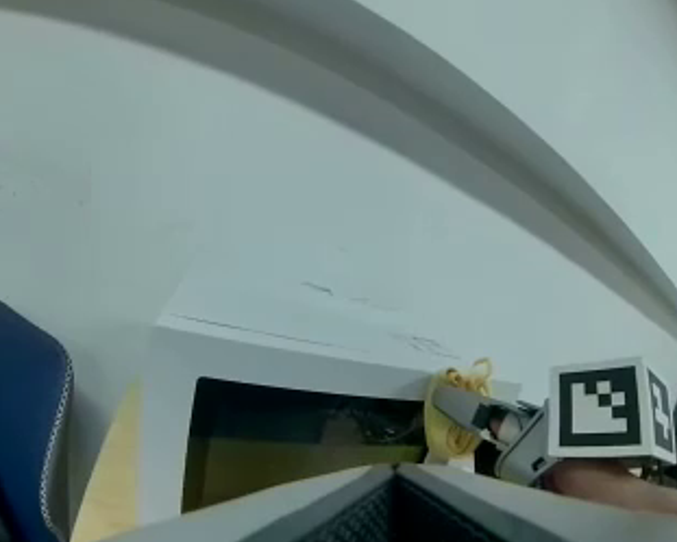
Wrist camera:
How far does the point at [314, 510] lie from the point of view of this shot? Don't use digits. Three inches
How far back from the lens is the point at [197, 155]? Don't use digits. Twenty-four inches
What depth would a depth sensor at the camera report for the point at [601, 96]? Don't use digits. Twenty-eight inches
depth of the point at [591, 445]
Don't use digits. Six inches
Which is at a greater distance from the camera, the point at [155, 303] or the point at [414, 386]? The point at [155, 303]
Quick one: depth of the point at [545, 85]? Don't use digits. Twenty-five inches
